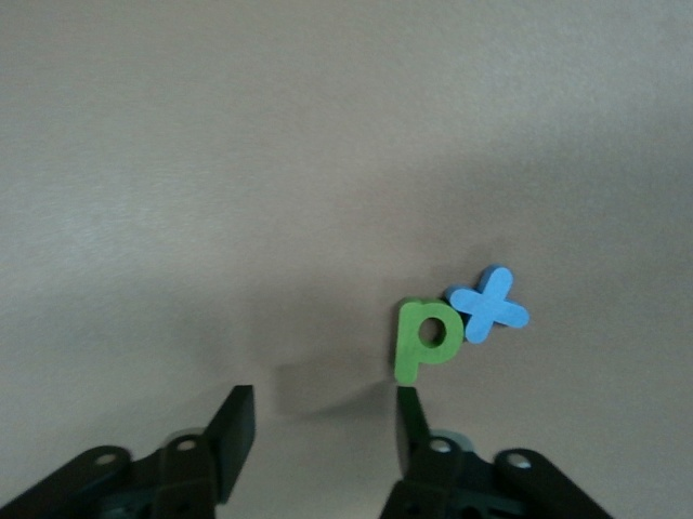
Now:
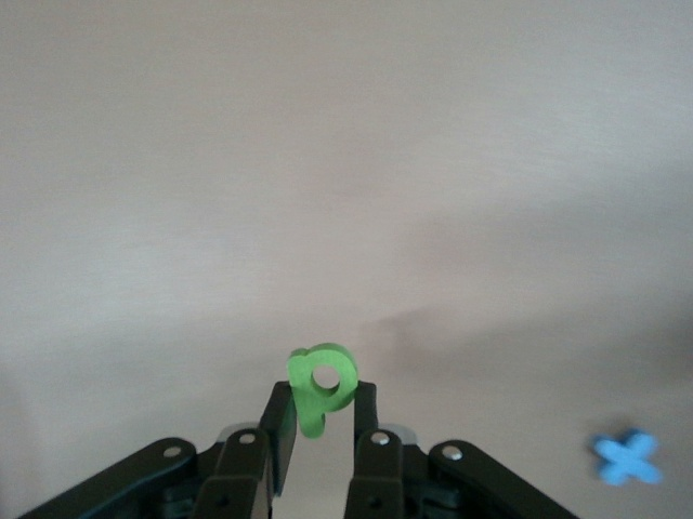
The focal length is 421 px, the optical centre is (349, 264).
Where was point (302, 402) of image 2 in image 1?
moved
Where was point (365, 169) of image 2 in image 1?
out of view
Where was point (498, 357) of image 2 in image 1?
[340, 163]
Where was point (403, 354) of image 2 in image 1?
[213, 161]
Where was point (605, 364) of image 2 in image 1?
[482, 171]
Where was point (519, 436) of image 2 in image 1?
[369, 271]
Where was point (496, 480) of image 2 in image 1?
on the gripper
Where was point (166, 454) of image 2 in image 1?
on the gripper
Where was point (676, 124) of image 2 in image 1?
out of view
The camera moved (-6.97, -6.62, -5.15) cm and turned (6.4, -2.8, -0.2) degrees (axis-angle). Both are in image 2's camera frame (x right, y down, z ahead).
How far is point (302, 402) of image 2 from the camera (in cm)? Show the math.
In image 1: it moved, so can't triangulate
Depth ≈ 14.9 cm
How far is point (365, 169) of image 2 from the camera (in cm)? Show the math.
In image 1: out of view, so can't triangulate
Depth ≈ 21.0 cm
